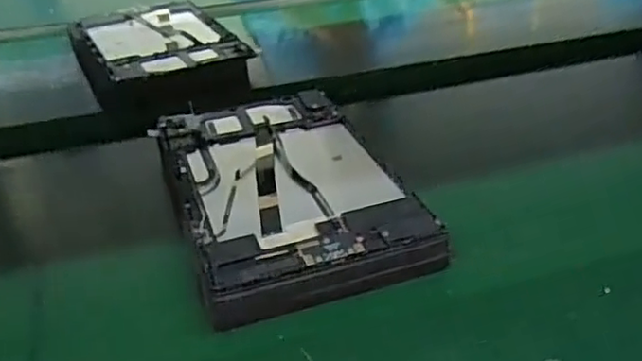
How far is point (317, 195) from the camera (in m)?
0.464
